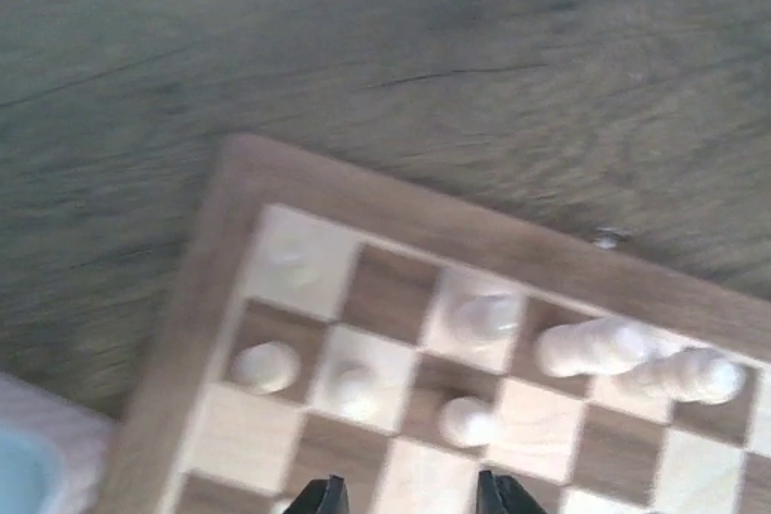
To fit around the pawn at (x=466, y=423), the fingers should spread 1.9cm.
The pawn at (x=466, y=423) has a depth from the camera of 19.8cm.
